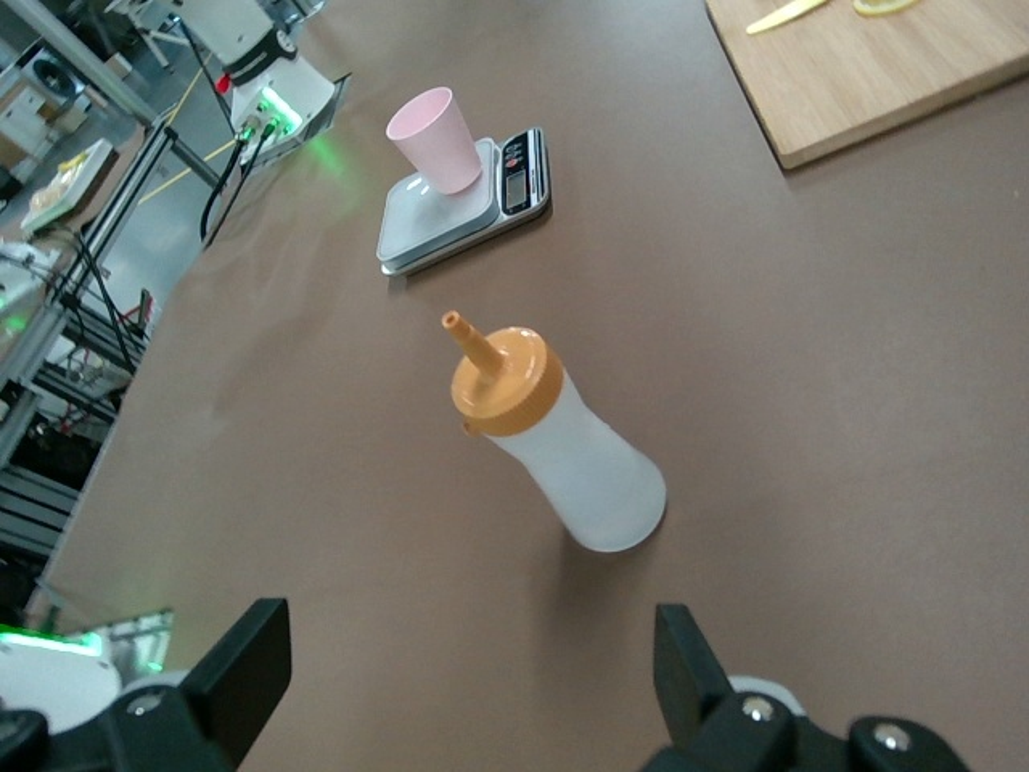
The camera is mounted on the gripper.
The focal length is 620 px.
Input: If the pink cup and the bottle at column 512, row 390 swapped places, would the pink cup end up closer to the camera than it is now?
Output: yes
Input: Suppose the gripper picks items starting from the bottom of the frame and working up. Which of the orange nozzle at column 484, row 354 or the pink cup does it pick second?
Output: the pink cup
